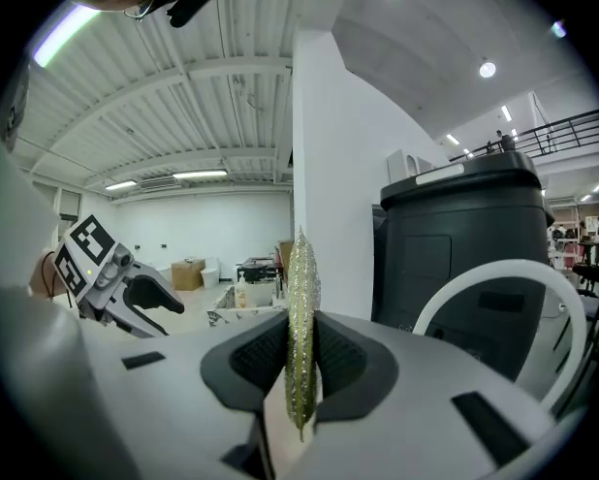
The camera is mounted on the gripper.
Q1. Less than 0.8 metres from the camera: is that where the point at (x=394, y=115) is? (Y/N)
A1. N.

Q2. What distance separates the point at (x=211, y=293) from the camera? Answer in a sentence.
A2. The depth of the point at (x=211, y=293) is 3.061 metres.

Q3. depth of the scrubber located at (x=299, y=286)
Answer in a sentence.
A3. In this image, the depth of the scrubber located at (x=299, y=286) is roughly 0.099 metres.

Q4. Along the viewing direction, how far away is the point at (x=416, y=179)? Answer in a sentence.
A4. Along the camera's viewing axis, the point at (x=416, y=179) is 0.315 metres out.

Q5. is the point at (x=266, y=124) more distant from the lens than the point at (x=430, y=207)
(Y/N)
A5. Y.

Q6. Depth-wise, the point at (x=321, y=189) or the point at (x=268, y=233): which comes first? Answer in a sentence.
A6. Depth-wise, of the point at (x=321, y=189) and the point at (x=268, y=233), the nearer is the point at (x=321, y=189).

